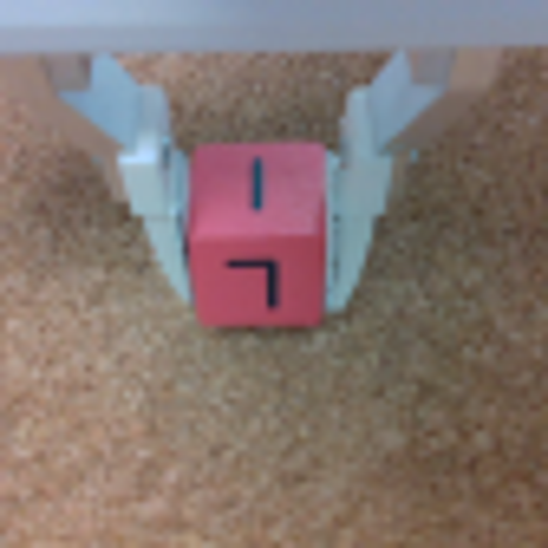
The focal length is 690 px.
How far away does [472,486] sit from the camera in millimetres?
172

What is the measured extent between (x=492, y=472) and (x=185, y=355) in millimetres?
90

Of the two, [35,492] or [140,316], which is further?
[140,316]

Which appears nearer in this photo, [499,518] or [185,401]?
[499,518]

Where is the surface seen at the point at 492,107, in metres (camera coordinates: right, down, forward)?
(0.076, -0.060, 0.247)

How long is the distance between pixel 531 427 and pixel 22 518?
0.438 ft

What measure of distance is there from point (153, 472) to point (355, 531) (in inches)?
2.15

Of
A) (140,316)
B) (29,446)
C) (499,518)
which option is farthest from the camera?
(140,316)

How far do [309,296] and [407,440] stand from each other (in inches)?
1.83

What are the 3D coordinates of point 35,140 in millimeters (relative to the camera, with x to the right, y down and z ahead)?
(-92, -51, 261)

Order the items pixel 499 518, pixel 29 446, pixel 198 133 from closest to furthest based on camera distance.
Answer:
pixel 499 518
pixel 29 446
pixel 198 133

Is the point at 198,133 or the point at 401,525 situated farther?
the point at 198,133

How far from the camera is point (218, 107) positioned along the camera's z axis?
0.262 m

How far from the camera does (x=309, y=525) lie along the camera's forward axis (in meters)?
0.171

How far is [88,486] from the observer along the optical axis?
7.18 inches

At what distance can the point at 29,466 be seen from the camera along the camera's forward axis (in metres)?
0.187

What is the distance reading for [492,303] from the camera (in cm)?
20.1

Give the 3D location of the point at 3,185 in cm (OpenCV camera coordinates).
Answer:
(-10.0, -3.2, 24.9)

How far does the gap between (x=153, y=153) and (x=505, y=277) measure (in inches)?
4.44

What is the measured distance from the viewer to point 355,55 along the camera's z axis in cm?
27.1

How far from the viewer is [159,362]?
0.201 metres

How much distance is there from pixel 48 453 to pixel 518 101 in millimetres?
194

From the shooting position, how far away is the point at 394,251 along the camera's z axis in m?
0.215
